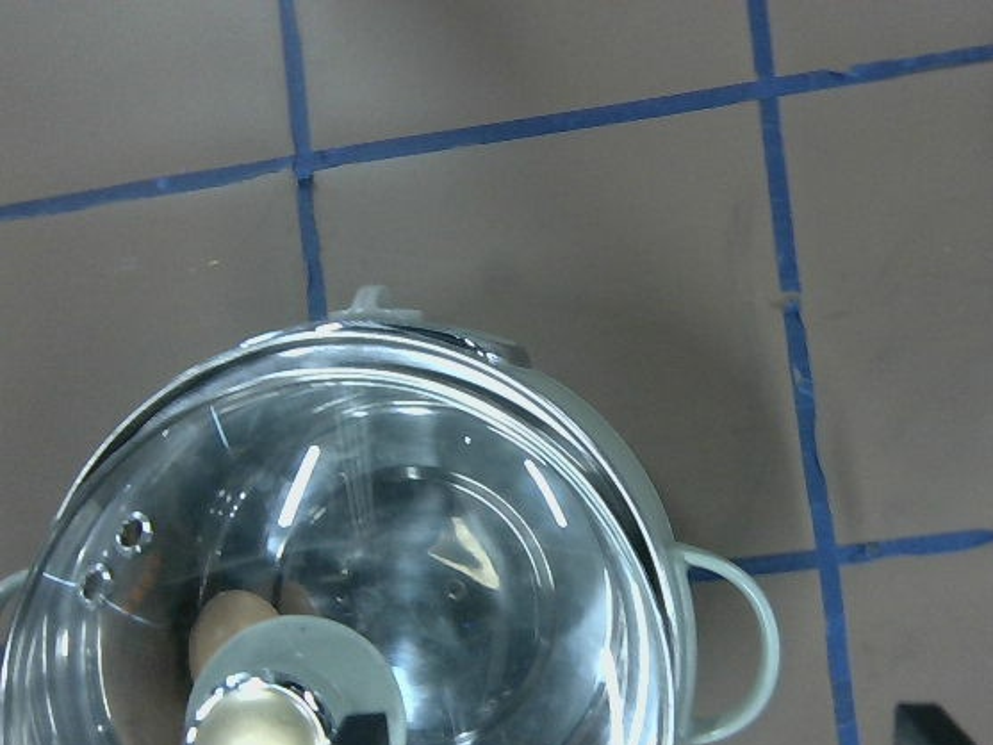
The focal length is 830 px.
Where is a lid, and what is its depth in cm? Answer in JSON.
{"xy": [343, 480], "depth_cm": 38.7}
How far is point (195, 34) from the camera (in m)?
0.444
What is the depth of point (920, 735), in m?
0.132
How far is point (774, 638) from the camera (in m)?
0.304
